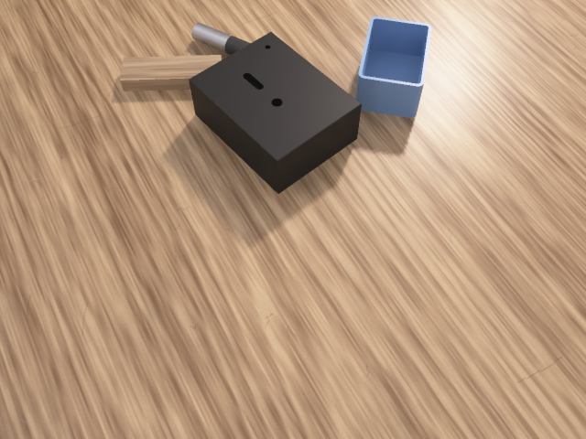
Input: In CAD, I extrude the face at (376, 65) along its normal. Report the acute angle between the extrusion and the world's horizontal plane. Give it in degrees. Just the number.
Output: 90
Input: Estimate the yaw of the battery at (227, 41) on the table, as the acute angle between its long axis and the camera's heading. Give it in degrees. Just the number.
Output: 60
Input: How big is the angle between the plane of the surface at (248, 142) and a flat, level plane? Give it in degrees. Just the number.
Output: 89
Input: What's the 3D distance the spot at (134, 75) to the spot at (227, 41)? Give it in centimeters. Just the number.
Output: 7.8
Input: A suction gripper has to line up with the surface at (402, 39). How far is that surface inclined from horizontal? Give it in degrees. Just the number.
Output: 90
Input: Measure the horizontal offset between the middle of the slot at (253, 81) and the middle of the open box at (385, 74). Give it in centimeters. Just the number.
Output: 11.0
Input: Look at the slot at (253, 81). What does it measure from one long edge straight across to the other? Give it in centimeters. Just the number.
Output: 0.6
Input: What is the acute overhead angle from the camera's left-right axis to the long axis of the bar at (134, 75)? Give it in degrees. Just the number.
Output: 2
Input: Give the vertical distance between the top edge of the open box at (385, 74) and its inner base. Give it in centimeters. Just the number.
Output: 3.1
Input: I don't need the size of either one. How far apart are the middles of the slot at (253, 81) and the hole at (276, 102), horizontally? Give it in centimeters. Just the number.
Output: 2.6
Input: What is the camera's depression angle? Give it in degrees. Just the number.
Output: 57
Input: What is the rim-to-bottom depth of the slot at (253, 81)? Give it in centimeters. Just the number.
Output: 0.7
